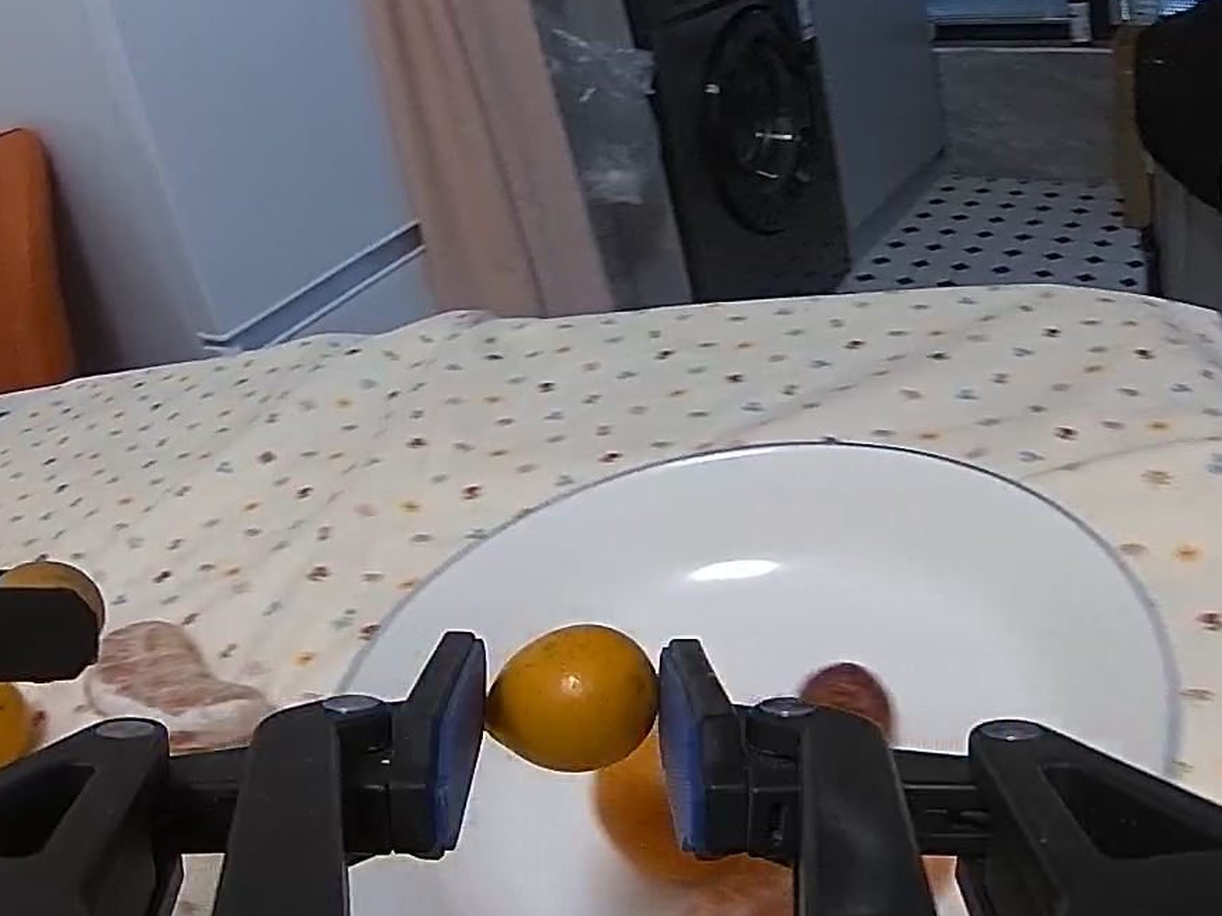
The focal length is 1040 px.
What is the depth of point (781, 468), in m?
0.311
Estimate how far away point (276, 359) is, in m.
0.590
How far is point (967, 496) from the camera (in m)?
0.276
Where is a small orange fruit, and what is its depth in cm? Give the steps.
Position in the image: (574, 698)
Edges: (572, 625), (572, 771)
Span in pixels = 771 - 625 = 146 px
Actual span ≈ 1.9 cm
Depth = focal length × actual span / span in pixels = 1040 × 1.9 / 146 = 13.5 cm
